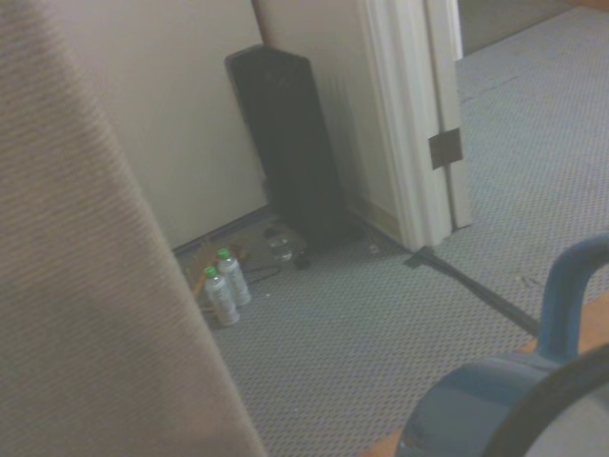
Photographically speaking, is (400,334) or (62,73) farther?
(400,334)

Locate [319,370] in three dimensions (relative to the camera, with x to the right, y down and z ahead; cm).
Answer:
(4.0, 34.5, 145.0)

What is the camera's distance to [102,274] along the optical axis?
0.283m

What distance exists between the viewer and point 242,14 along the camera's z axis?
191.0 cm

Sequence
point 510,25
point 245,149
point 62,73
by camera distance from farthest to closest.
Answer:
point 510,25 → point 245,149 → point 62,73

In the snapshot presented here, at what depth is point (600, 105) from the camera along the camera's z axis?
7.300 ft

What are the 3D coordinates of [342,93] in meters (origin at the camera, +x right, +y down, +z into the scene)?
(0.114, -0.404, 1.712)

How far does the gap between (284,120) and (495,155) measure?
0.896 m

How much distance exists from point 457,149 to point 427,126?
0.432 feet

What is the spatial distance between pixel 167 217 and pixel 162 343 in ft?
5.876

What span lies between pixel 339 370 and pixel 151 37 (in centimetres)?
115.8

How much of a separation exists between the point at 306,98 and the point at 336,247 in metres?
0.501

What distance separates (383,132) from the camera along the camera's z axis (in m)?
1.584

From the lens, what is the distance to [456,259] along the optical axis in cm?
167.5

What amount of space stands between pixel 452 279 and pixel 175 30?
113.2cm

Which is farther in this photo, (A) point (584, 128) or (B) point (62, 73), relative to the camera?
(A) point (584, 128)

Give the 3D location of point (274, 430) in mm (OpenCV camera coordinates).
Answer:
(-64, 453, 1333)

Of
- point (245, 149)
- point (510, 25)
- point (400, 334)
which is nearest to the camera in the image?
point (400, 334)

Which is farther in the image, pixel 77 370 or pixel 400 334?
pixel 400 334

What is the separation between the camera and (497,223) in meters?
1.769

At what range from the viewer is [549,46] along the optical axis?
9.301ft

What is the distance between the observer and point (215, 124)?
78.55 inches

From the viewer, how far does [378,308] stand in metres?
1.582
